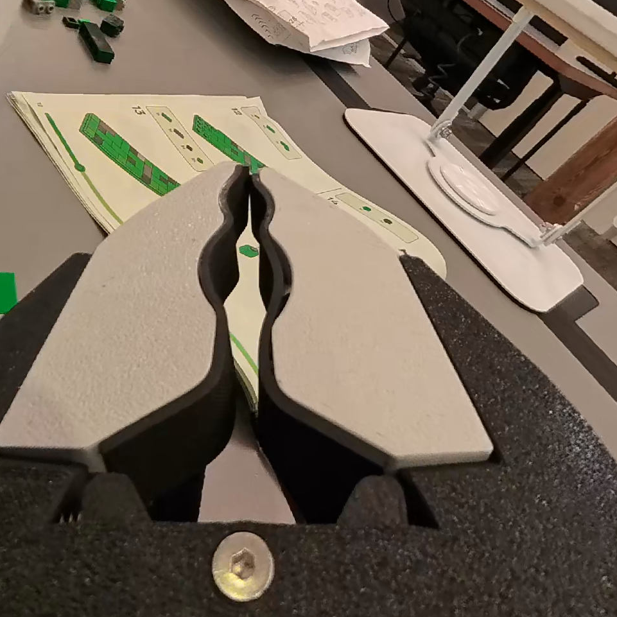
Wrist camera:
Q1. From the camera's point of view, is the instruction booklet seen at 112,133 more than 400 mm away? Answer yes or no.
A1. No

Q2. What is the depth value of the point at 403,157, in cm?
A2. 44.2 cm

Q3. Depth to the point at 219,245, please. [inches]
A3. 3.8 in

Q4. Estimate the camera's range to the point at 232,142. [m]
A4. 0.301 m

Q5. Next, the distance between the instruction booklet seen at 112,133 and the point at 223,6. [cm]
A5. 29.5 cm

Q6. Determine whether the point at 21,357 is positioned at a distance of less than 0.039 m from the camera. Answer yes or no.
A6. No

